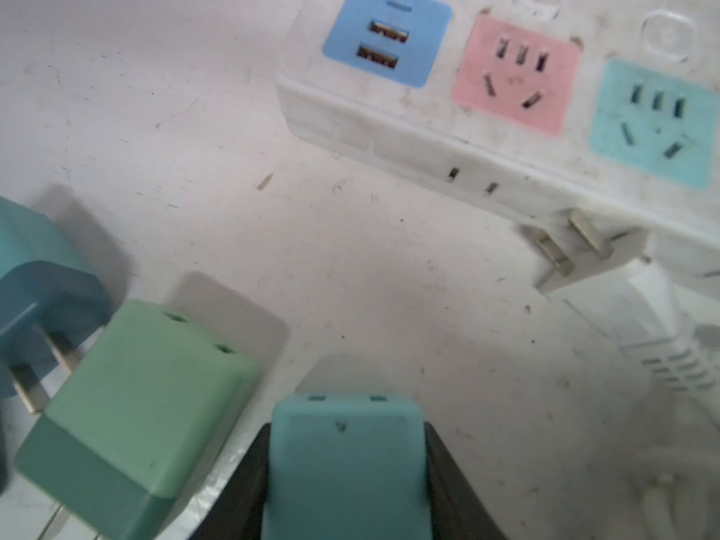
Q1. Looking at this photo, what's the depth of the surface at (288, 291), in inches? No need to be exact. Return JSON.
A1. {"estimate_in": 4}

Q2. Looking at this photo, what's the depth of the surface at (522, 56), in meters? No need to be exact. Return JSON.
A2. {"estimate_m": 0.10}

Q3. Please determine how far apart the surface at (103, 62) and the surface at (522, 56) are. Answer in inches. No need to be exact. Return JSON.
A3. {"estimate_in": 7}

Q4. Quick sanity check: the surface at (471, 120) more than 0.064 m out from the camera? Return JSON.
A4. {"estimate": true}

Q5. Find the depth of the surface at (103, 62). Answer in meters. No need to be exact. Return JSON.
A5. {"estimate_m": 0.13}

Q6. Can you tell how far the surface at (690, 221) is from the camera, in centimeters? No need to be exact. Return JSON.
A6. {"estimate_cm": 9}

